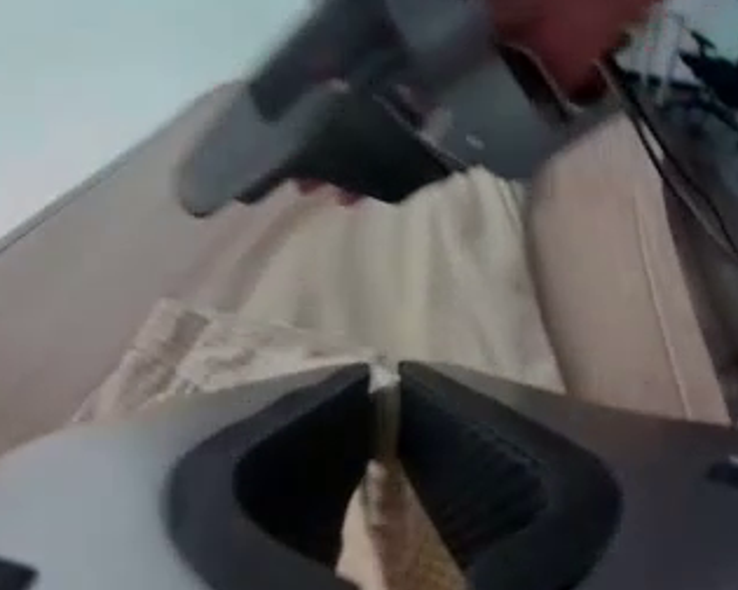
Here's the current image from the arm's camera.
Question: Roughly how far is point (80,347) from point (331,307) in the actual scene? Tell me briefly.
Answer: Somewhere around 214 millimetres.

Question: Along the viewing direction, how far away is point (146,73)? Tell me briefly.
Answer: Looks like 708 millimetres.

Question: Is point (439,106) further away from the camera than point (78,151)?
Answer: no

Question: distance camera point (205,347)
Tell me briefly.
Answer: Depth: 243 millimetres.

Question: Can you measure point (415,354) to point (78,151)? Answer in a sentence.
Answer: It comes to 884 millimetres.

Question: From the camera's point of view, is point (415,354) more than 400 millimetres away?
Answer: no

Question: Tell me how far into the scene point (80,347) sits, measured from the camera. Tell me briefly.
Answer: Roughly 257 millimetres.

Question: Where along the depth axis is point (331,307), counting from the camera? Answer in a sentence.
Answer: The depth is 257 millimetres.

